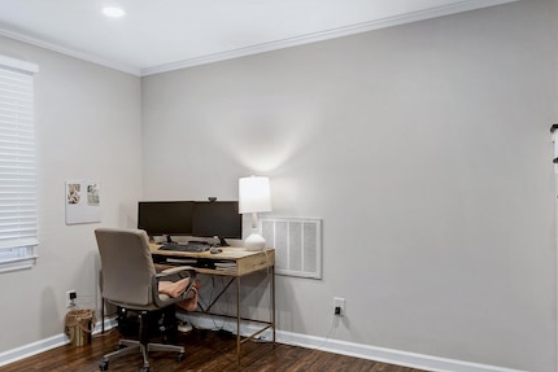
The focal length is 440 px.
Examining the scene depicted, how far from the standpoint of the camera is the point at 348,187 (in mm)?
3521

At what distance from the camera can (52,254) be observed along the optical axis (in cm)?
361

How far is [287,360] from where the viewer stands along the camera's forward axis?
335 centimetres

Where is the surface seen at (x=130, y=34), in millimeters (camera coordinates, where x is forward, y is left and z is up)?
(3510, 1215, 1237)

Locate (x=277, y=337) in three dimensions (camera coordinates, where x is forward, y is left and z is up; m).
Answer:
(3.78, 0.02, -1.32)

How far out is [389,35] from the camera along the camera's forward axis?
3.38 metres

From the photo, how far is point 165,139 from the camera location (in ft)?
14.5

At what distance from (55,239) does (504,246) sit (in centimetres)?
348

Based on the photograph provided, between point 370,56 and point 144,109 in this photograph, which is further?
point 144,109

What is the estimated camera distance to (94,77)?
4038mm

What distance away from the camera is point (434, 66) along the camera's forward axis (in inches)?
127

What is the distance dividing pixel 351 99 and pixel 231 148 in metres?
1.20

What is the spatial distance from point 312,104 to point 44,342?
2975 millimetres

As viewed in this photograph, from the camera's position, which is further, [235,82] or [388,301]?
[235,82]

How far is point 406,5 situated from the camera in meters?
3.12

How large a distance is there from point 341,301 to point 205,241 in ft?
4.62

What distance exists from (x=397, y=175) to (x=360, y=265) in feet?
2.48

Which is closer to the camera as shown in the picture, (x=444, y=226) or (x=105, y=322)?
(x=444, y=226)

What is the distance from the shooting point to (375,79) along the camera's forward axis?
3.43 meters

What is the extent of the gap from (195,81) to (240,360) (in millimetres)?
2612

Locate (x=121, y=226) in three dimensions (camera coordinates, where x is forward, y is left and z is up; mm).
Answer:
(4304, 1593, -406)

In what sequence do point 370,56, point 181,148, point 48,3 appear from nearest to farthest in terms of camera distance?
point 48,3 → point 370,56 → point 181,148

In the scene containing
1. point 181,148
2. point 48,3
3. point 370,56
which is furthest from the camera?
point 181,148
